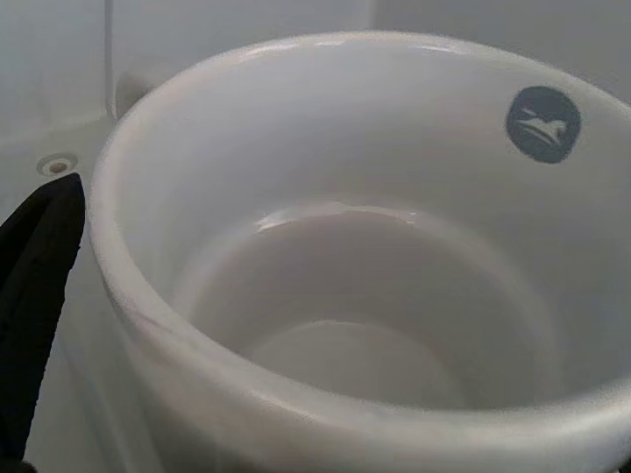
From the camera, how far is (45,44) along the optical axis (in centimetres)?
17.5

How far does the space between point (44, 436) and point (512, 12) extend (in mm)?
178

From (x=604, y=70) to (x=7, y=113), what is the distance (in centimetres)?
18.5

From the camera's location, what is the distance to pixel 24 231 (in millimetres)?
92

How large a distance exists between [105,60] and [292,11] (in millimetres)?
75

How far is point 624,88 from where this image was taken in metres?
0.162

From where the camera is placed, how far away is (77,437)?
12.1 centimetres

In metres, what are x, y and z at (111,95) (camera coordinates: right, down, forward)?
(-0.075, -0.052, 0.199)

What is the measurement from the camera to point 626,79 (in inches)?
6.34

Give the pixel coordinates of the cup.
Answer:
(412,270)

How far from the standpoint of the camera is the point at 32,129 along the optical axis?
7.36 inches

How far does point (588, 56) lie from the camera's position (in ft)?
0.548

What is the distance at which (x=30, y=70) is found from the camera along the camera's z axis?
0.177m

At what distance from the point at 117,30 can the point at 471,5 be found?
0.121m

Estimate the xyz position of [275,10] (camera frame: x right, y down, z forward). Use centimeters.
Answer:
(-1.6, -8.7, 21.5)
